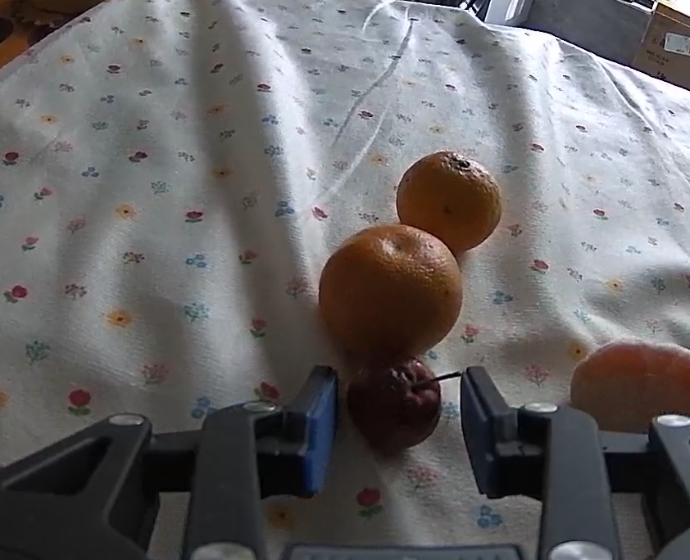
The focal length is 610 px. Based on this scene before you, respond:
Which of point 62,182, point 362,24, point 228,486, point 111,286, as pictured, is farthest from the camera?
point 362,24

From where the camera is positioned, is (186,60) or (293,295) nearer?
(293,295)

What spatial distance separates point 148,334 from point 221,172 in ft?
0.29

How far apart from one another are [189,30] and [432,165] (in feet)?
0.66

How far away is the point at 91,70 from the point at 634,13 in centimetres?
260.7

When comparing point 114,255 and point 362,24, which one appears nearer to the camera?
point 114,255

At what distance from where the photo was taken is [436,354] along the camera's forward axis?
0.19 metres

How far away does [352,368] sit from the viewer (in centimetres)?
17.9

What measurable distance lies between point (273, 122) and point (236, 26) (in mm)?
110

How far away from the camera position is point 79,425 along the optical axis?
5.98 inches

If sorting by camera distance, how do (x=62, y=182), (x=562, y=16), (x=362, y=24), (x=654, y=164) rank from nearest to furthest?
1. (x=62, y=182)
2. (x=654, y=164)
3. (x=362, y=24)
4. (x=562, y=16)

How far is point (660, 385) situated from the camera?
0.528 ft

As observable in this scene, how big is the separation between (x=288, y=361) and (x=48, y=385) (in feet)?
0.23

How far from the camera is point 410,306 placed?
0.554 ft

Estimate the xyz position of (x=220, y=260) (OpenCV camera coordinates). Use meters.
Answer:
(-0.042, -0.006, 0.204)

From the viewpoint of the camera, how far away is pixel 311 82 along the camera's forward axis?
0.32m

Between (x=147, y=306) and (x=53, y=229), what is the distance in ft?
0.17

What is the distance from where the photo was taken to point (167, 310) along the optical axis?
18.3 centimetres

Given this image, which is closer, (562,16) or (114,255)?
(114,255)

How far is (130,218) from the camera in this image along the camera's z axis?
8.31 inches

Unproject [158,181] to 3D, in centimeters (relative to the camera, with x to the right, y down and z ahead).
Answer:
(-7.3, -3.8, 22.9)

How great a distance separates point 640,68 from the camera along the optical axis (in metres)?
2.13

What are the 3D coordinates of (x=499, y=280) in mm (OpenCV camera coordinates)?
(57, 0, 223)
